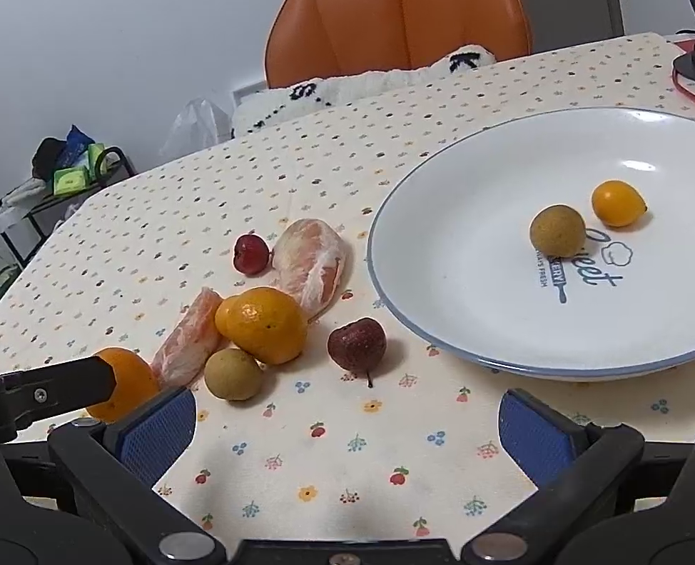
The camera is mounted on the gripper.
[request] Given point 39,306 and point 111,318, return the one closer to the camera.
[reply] Point 111,318.
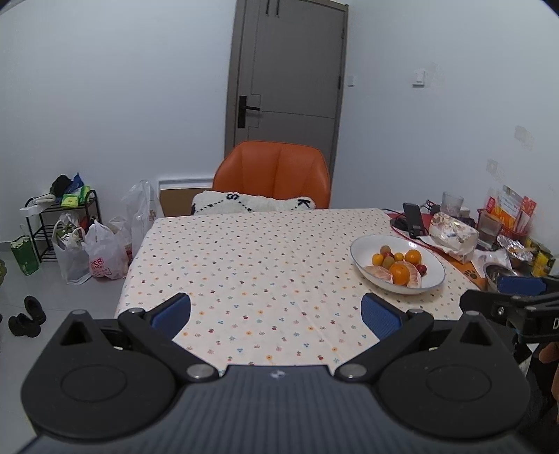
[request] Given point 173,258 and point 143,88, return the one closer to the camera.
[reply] Point 173,258.
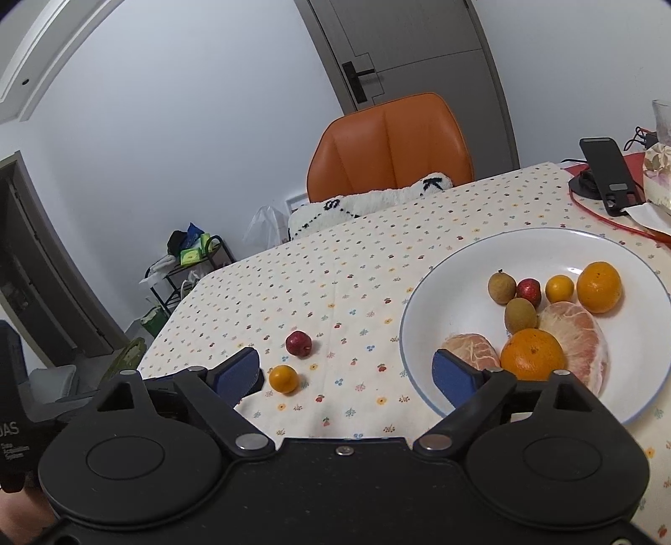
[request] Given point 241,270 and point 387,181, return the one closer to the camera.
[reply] Point 241,270.
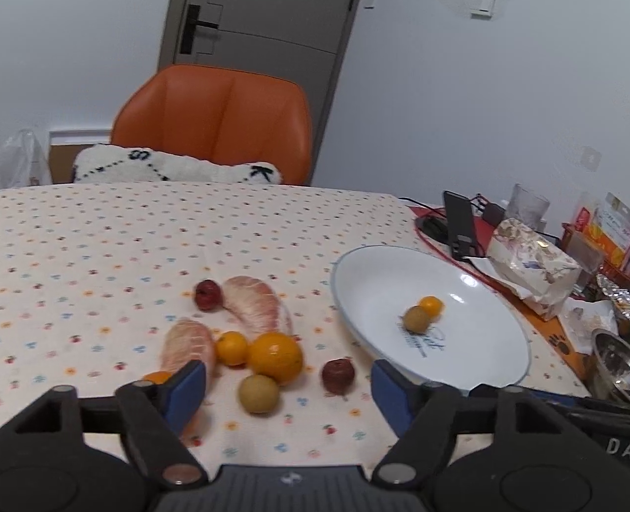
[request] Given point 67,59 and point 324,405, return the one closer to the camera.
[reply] Point 324,405.
